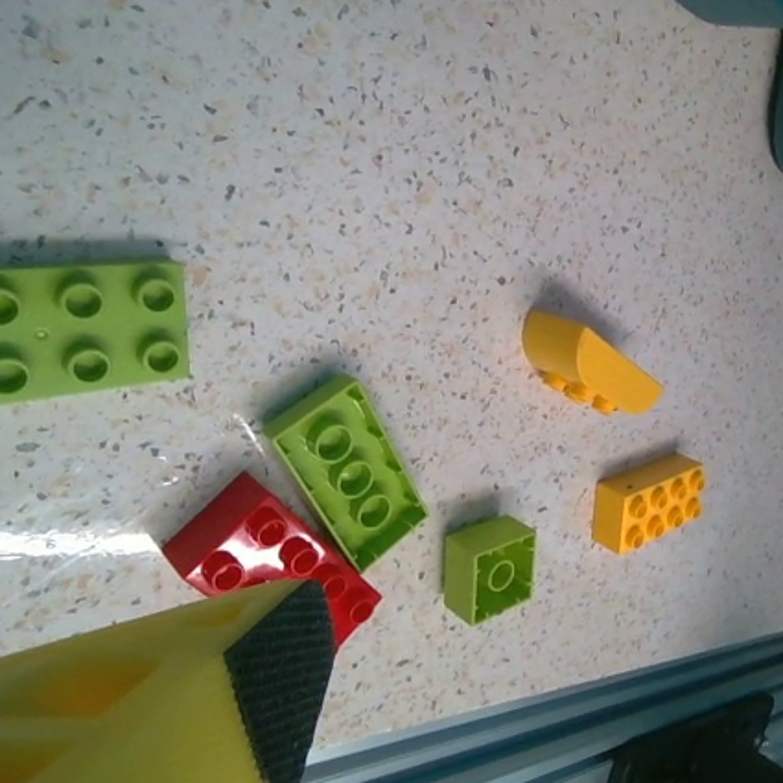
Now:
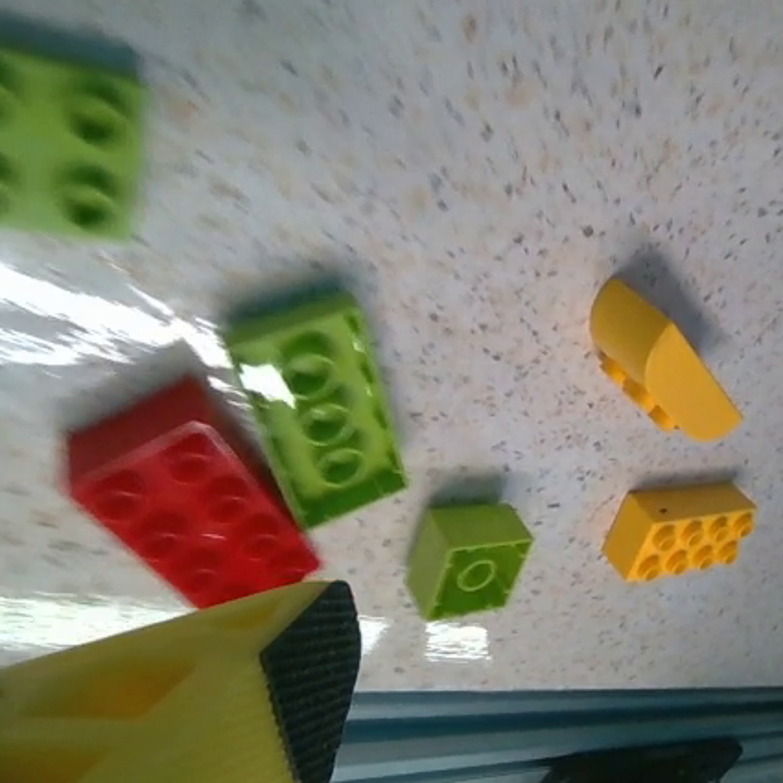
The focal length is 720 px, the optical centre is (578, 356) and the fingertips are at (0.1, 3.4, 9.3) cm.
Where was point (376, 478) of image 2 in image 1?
[402, 515]
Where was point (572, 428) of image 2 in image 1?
[536, 439]
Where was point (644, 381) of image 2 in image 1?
[579, 377]
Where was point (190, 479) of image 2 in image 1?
[269, 546]
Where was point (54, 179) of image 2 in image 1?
[135, 343]
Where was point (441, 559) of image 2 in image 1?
[469, 568]
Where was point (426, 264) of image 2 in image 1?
[392, 338]
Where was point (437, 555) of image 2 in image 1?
[465, 566]
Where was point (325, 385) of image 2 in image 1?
[346, 449]
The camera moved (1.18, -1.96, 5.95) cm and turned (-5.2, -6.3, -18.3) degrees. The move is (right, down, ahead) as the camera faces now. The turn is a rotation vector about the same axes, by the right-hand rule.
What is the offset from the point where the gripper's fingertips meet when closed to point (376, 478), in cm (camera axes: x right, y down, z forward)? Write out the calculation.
Same point in image 1: (402, 515)
Lens distortion: small
Without the rotation = (402, 515) rotated by (5.2, 6.3, 18.3) degrees = (455, 397)
Disparity in y = 397 - 478 = -81 px
Pixels from centre = 397 - 356 = 41 px
Depth = (focal length × move down - pixels from centre × move ahead) / disparity = (720 × (-1.96) - 41 × 5.95) / (-81) = (-1411.2 - 243.95) / (-81) = -1655.15 / (-81) = 20.4 cm
Right of the camera = (x - centre x) × depth / focal length = (376 - 578) × 20.4 / 720 = -5.7 cm
Down from the camera = (y - centre y) × depth / focal length = (478 - 356) × 20.4 / 720 = 3.5 cm
Offset = (right, down, depth) - fingertips = (-5.7, 3.5, 20.4) - (0.1, 3.4, 9.3) = (-5.8, 0.1, 11.1) cm
If I closed now, would that point be between the fingertips? no
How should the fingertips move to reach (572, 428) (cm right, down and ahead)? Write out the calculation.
Same point in image 1: (536, 439)
Lens distortion: small
Without the rotation = (536, 439) rotated by (5.2, 6.3, 18.3) degrees = (601, 370)
Disparity in y = 370 - 428 = -58 px
Pixels from centre = 370 - 356 = 14 px
Depth = (focal length × move down - pixels from centre × move ahead) / disparity = (720 × (-1.96) - 14 × 5.95) / (-58) = (-1411.2 - 83.3) / (-58) = -1494.5 / (-58) = 25.8 cm
Right of the camera = (x - centre x) × depth / focal length = (572 - 578) × 25.8 / 720 = -0.2 cm
Down from the camera = (y - centre y) × depth / focal length = (428 - 356) × 25.8 / 720 = 2.6 cm
Offset = (right, down, depth) - fingertips = (-0.2, 2.6, 25.8) - (0.1, 3.4, 9.3) = (-0.3, -0.8, 16.5) cm
If I closed now, would that point be between the fingertips? no
